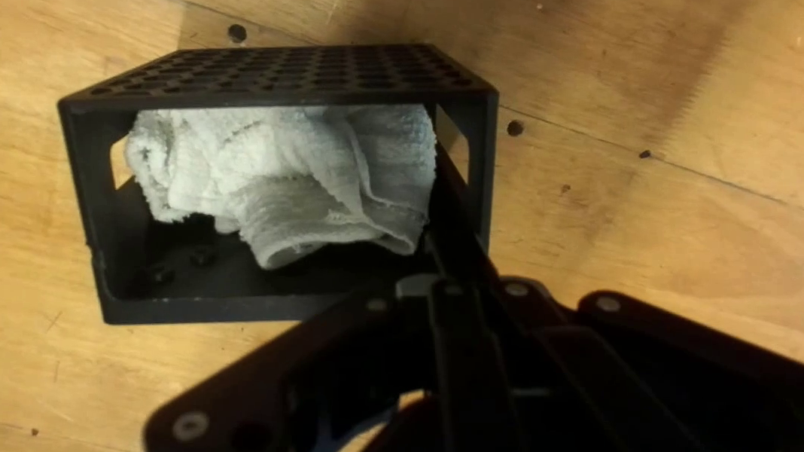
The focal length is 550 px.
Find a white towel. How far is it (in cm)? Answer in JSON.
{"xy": [309, 177], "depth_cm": 21.4}
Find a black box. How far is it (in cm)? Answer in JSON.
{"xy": [178, 273], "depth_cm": 20.2}
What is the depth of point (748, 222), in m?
0.332
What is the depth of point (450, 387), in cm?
8.8
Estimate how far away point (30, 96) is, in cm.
29.6
